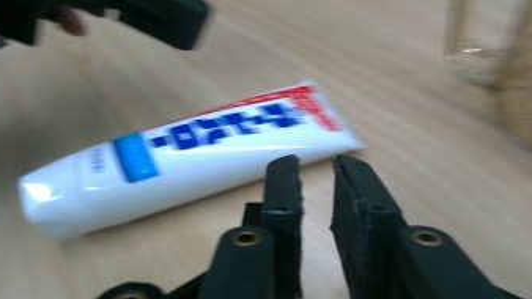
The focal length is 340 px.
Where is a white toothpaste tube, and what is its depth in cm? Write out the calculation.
Position in the image: (144, 173)
Edges: (24, 211), (336, 112)
Span in pixels = √((336 - 24)² + (211 - 112)²) = 327 px
Real span ≈ 15.5 cm
Depth = focal length × real span / span in pixels = 340 × 15.5 / 327 = 16.1 cm
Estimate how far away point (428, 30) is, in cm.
22.9
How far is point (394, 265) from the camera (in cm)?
7.6
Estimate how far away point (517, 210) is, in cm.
14.6
